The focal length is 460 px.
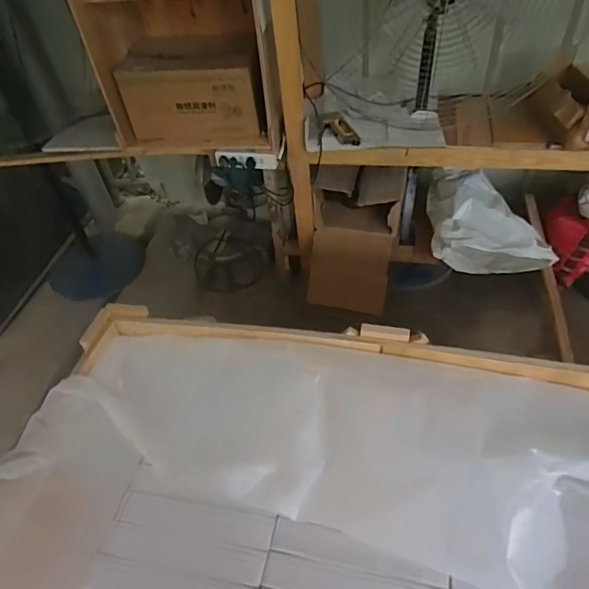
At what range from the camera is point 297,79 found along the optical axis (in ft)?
4.40

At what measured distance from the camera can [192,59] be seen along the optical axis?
1507mm

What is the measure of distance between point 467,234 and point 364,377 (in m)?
0.92

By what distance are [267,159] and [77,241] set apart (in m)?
1.17

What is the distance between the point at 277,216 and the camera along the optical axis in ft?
5.69

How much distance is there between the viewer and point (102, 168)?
2291 mm

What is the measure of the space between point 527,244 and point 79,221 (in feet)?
6.19

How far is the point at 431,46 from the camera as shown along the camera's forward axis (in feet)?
4.60

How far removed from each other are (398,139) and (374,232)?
1.039 feet

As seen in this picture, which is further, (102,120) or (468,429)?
(102,120)

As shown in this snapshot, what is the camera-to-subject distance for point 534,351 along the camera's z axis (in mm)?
1712

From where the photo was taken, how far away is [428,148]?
1425mm

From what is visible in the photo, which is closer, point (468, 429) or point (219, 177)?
point (468, 429)

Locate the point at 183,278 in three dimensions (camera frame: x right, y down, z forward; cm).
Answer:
(-49.4, -6.9, 204.9)

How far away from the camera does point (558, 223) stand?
5.373 feet

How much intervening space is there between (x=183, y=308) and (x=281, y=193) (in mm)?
675

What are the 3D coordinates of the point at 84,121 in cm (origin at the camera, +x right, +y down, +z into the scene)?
(-76.6, -63.3, 168.7)

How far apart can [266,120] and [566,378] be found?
1.08 meters

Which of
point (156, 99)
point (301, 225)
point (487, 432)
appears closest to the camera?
point (487, 432)

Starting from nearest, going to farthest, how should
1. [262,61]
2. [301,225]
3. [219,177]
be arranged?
[262,61], [301,225], [219,177]

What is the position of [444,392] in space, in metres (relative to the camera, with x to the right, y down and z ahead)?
(0.250, 0.163, 0.771)

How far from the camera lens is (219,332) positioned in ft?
2.66

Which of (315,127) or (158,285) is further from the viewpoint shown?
(158,285)
